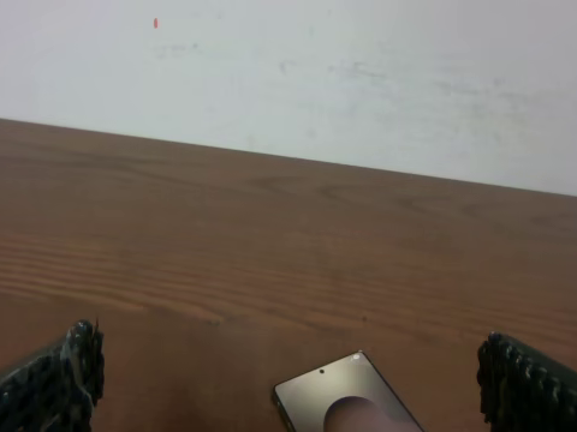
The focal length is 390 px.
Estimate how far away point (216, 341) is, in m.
0.30
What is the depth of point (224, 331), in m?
0.31
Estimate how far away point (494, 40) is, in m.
0.54
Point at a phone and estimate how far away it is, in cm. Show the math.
Position in the image: (338, 400)
Endpoints: (273, 391), (393, 391)
Apparent span = 393 − 273 = 120 px
Actual span ≈ 8.3 cm
Distance from the camera = focal length × actual span / apparent span = 390 × 8.3 / 120 = 27.0 cm
